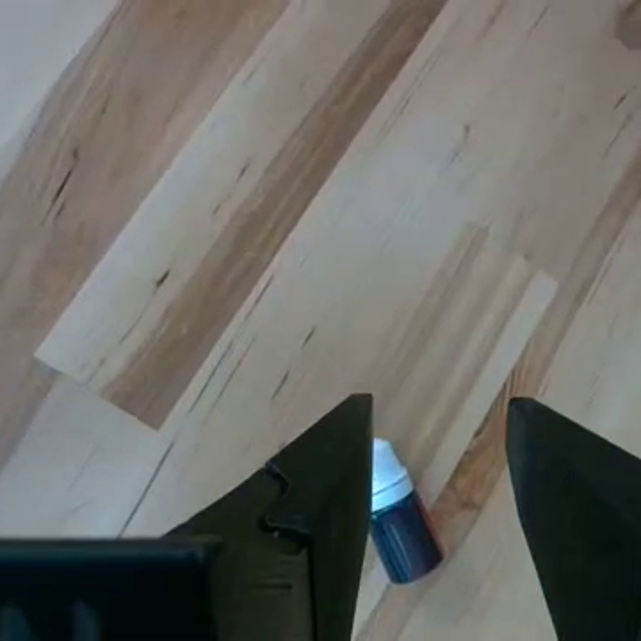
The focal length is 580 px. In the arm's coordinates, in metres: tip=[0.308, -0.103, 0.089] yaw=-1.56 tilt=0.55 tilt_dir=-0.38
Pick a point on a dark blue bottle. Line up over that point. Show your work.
Dark blue bottle: at (397, 517)
Where the gripper would land: (371, 422)
Error right in the image ≈ 0.006 m
Error up in the image ≈ -0.029 m
Image right, in the arm's axes = (cos(yaw), sin(yaw)) = (cos(-1.56), sin(-1.56)) = (0.011, -1.000)
Image up, in the arm's axes = (-sin(yaw), cos(yaw)) = (1.000, 0.011)
Move = error right × image right + error up × image up = 0.006 × (0.011, -1.000) + (-0.029) × (1.000, 0.011) = (-0.029, -0.006) m
Target = tip + move = (0.308, -0.103) + (-0.029, -0.006) = (0.279, -0.109) m
Distance to move = √((-0.029)² + (-0.006)²) = 0.030 m
Lined up before the move (within 0.02 m)? 0.030 ≥ 0.02, so no
